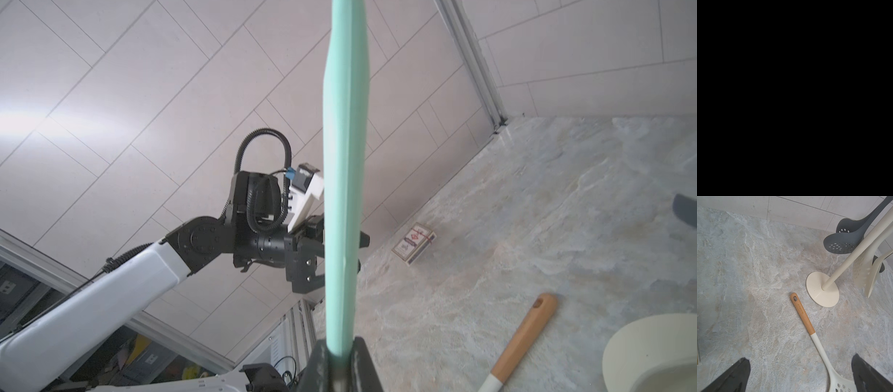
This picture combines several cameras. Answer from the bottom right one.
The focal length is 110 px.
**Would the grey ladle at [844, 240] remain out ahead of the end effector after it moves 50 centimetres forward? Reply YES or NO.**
NO

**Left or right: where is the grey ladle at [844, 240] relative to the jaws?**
right

